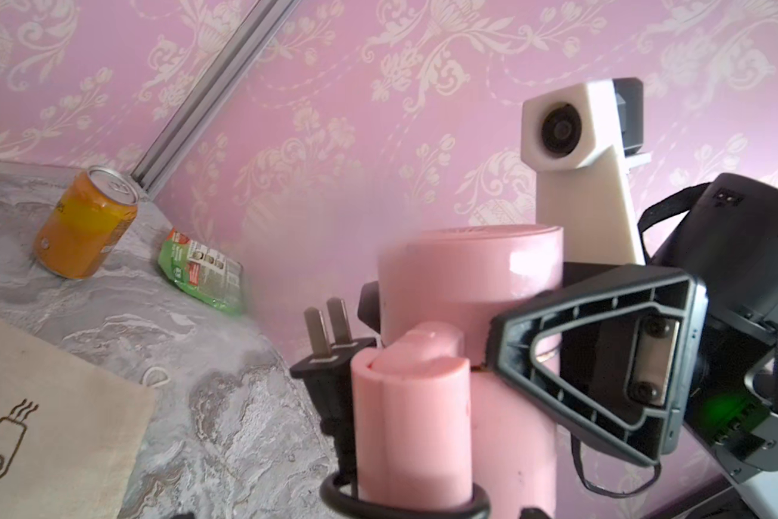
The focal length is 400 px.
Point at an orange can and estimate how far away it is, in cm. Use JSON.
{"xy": [85, 225], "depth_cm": 41.8}
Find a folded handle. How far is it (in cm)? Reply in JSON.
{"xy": [410, 422], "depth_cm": 9.8}
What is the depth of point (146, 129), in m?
0.666
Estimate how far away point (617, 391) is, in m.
0.145
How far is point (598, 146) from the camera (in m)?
0.168
